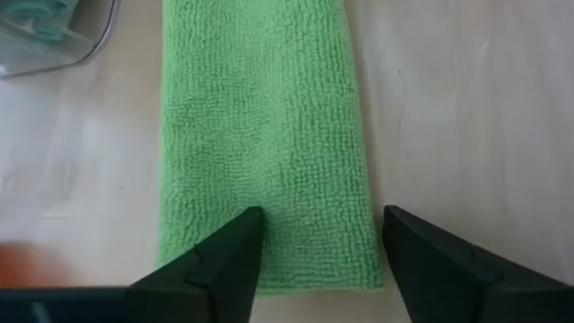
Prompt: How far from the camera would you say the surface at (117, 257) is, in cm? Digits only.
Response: 15.7

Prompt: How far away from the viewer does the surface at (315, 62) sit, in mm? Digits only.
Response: 115

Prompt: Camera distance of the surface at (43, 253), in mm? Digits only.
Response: 183

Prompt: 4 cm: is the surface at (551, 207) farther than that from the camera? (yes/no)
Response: Yes.

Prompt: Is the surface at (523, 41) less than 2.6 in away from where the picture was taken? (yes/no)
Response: No.

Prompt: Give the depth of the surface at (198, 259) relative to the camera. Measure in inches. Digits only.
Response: 2.7

